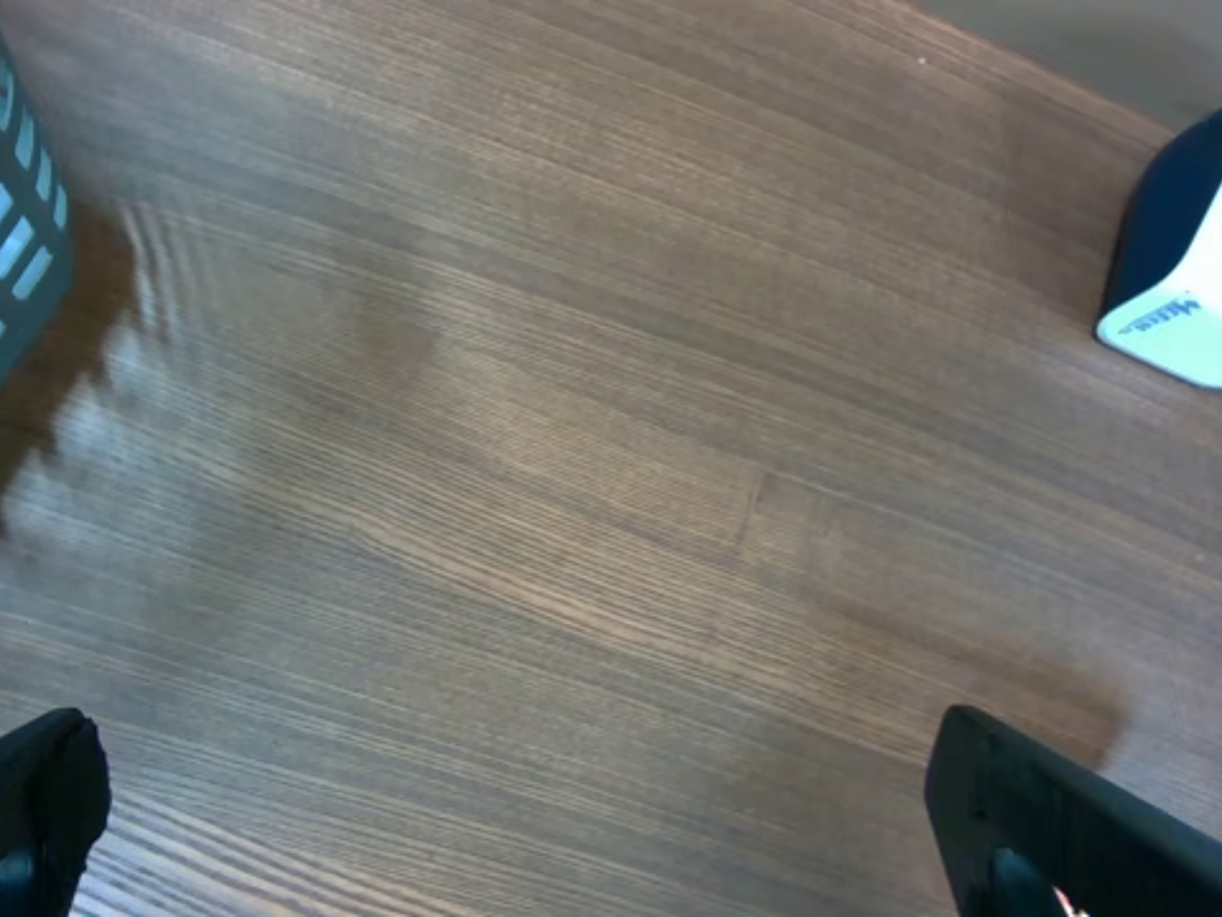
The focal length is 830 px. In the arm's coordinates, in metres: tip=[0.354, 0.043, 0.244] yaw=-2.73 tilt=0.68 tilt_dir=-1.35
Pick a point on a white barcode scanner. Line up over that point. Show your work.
White barcode scanner: pixel (1220, 271)
Where the gripper would land: (418, 665)
Error right in the picture ≈ 0.353 m
Error up in the picture ≈ 0.176 m
Picture right, in the arm's axes = (cos(yaw), sin(yaw)) = (cos(-2.73), sin(-2.73)) = (-0.916, -0.400)
Picture up, in the arm's axes = (-sin(yaw), cos(yaw)) = (0.400, -0.916)
Move = error right * picture right + error up * picture up = 0.353 * (-0.916, -0.400) + 0.176 * (0.400, -0.916) = (-0.253, -0.302) m
New position = tip + move = (0.354, 0.043) + (-0.253, -0.302) = (0.101, -0.259) m
Length of the move = sqrt((-0.253)^2 + (-0.302)^2) = 0.394 m
Already lined up (within 0.02 m)? 0.394 >= 0.02, so no
